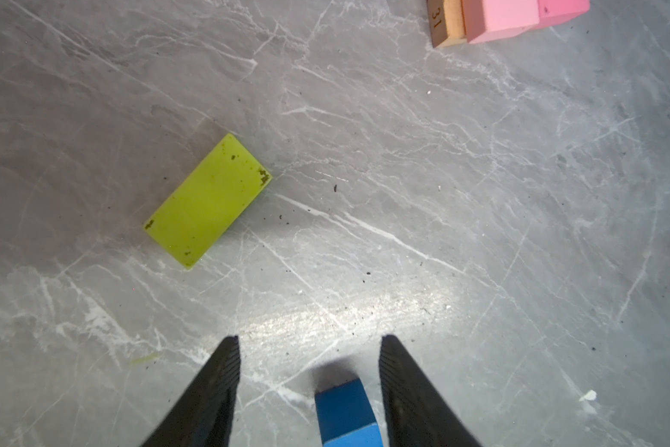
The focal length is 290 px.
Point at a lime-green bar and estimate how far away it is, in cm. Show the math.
Pixel: (225, 183)
Edge pixels: (165, 248), (251, 155)
Span in the image = √((251 − 165)² + (248 − 155)²) = 127 px
Physical span ≈ 5.9 cm
Distance = focal length × physical span / span in the image = 290 × 5.9 / 127 = 13.5 cm
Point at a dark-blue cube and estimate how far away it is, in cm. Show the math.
Pixel: (348, 424)
Edge pixels: (319, 425), (373, 414)
Span in the image = √((373 − 319)² + (425 − 414)²) = 55 px
Physical span ≈ 3.0 cm
Distance = focal length × physical span / span in the image = 290 × 3.0 / 55 = 15.8 cm
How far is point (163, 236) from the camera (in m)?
0.140
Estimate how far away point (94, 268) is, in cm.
15.1
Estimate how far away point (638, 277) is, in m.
0.198
